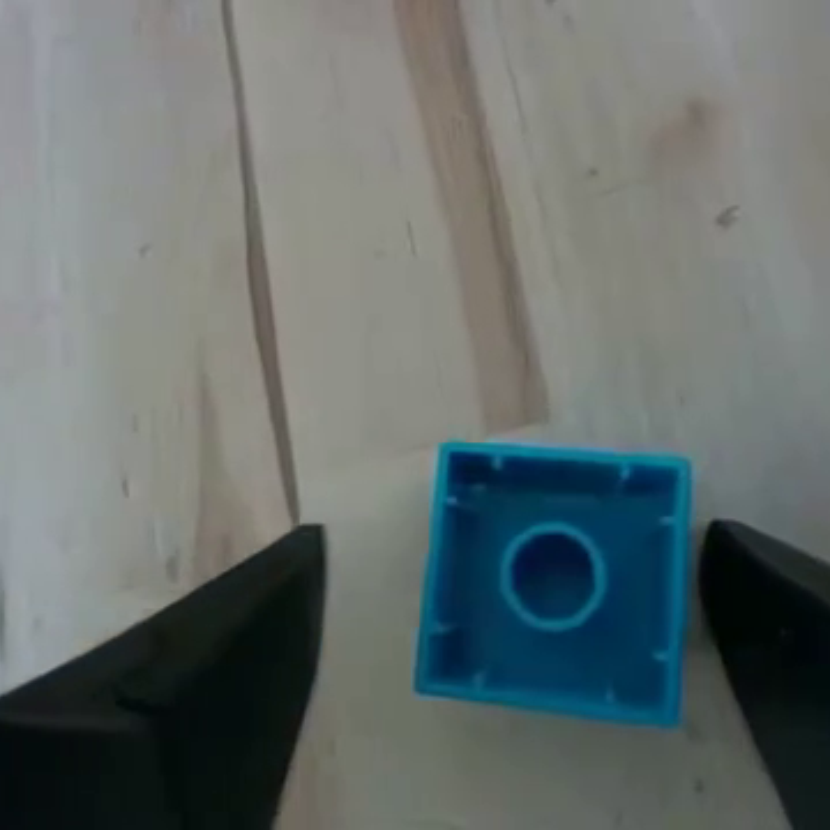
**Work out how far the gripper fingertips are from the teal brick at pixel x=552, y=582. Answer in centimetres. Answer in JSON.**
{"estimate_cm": 1.5}

